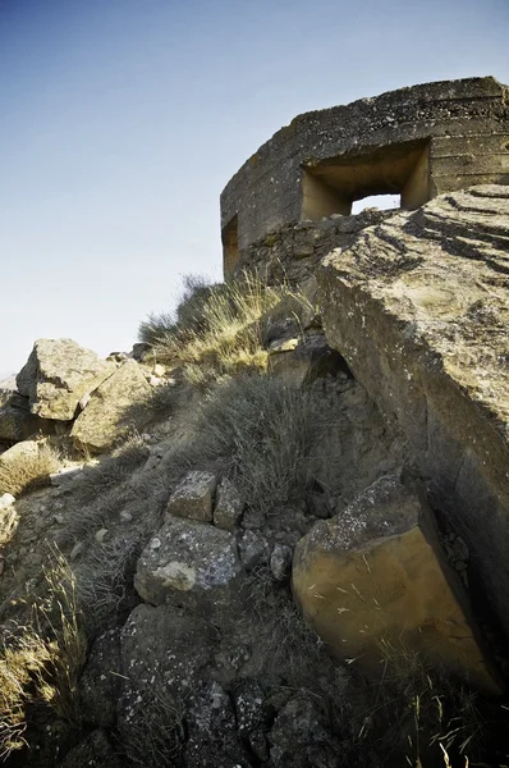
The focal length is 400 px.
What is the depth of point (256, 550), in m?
2.008
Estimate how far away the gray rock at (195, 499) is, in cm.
226.4
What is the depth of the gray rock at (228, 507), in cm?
216.4
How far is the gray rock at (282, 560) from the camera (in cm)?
190.9
